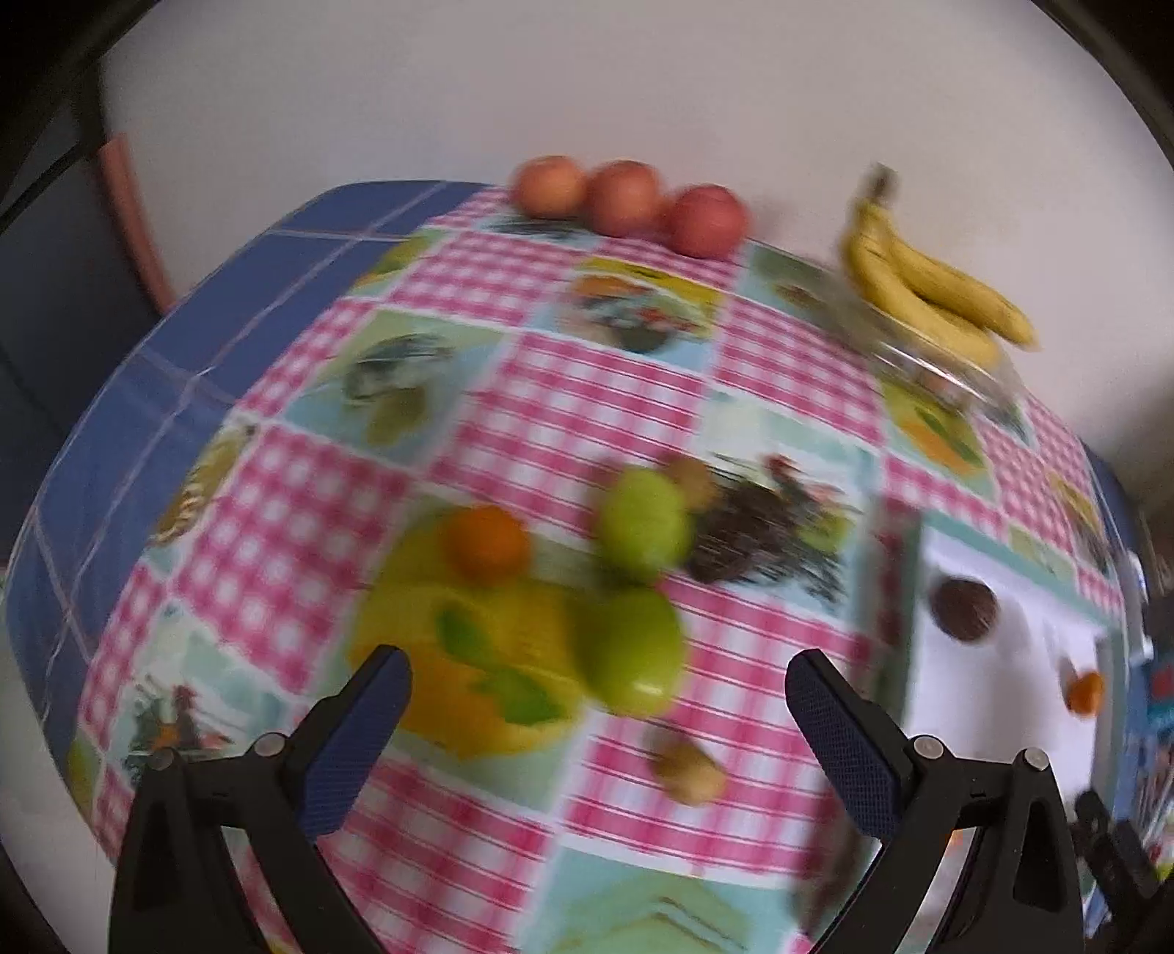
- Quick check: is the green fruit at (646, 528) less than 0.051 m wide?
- yep
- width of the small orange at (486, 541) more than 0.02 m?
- yep
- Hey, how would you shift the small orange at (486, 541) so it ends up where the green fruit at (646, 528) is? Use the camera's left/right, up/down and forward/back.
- right: 0.060 m, up: 0.005 m, forward: 0.004 m
